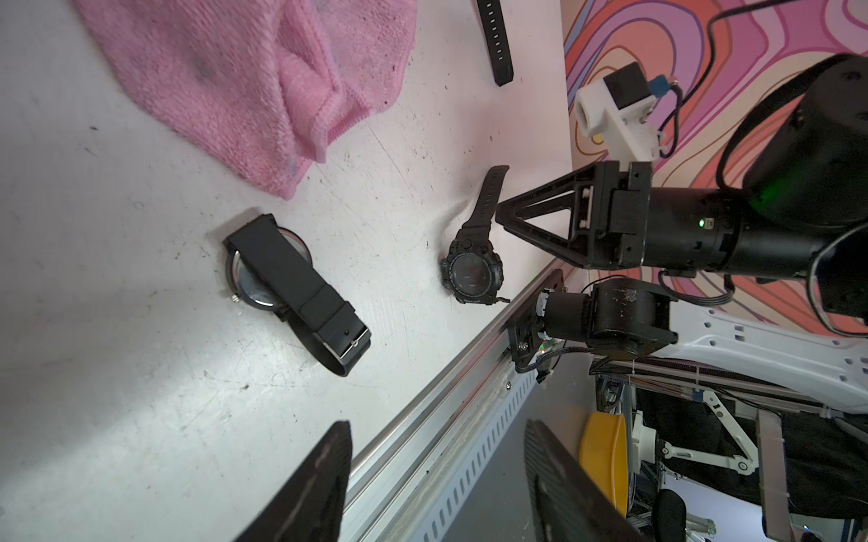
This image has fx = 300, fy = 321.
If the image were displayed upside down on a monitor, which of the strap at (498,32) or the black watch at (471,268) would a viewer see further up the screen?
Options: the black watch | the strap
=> the black watch
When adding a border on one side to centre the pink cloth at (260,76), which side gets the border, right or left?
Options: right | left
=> left
